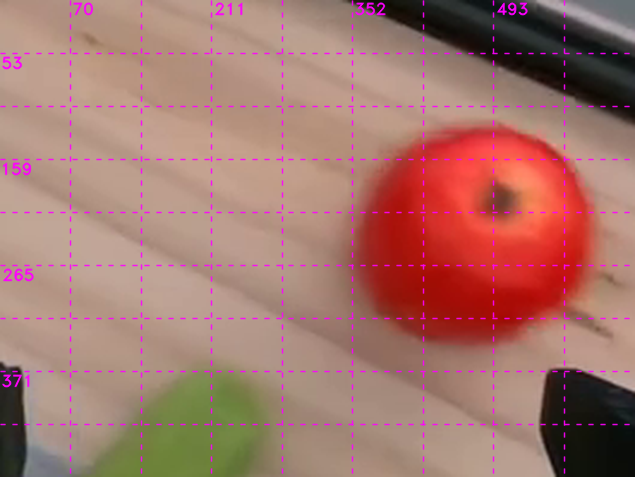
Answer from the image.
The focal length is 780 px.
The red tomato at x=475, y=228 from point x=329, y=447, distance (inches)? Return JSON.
{"estimate_in": 3.6}
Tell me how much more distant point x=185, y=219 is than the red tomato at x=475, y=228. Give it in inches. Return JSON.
{"estimate_in": 2.2}
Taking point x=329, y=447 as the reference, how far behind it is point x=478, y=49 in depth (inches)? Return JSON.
{"estimate_in": 2.6}
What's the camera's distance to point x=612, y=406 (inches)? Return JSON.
{"estimate_in": 3.7}
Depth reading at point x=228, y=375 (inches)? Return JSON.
{"estimate_in": 9.9}
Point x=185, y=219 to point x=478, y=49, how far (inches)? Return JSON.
{"estimate_in": 5.6}
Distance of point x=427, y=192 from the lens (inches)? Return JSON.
{"estimate_in": 9.5}
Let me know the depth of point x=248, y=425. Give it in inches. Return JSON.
{"estimate_in": 9.3}
